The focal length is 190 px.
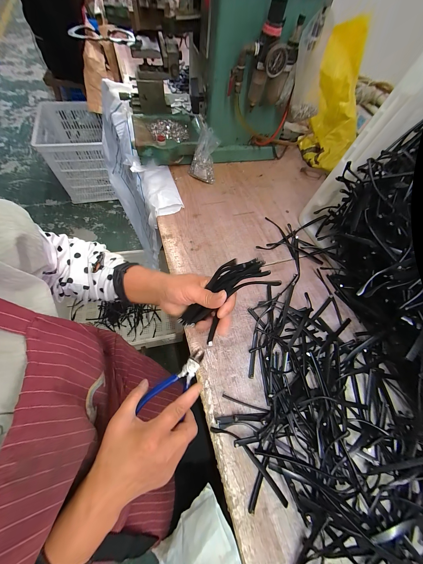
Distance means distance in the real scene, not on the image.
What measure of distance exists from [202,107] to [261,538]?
88.3cm

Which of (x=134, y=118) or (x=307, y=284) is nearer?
(x=307, y=284)

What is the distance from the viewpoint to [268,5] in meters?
0.338

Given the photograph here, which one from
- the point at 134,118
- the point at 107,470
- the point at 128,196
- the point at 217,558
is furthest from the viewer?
the point at 128,196

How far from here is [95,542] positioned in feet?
0.614

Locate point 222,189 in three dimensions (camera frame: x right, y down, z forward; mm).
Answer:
(32, -262, 538)

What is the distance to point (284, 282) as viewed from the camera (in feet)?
1.396

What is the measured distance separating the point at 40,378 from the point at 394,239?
20.14 inches

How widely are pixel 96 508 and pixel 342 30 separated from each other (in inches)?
39.62

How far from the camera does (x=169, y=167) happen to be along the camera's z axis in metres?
0.561

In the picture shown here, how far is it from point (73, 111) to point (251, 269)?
6.021 ft

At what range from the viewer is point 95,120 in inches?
52.78

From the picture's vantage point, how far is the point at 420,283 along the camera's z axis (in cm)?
26.9

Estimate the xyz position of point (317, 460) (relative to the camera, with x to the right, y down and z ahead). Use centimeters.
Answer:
(16.3, 27.3, 29.2)

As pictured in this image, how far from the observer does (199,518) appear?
29.7 cm

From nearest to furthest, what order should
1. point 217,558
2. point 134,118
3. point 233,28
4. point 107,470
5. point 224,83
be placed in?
point 107,470
point 217,558
point 233,28
point 224,83
point 134,118

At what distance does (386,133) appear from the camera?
0.313 metres

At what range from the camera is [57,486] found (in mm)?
167

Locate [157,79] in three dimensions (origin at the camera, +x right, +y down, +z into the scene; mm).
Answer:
(-147, -554, 520)

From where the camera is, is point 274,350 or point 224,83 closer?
point 274,350

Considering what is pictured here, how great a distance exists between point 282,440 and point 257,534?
4.44 inches

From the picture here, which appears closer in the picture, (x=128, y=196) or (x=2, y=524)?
(x=2, y=524)

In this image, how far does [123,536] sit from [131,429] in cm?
26.6
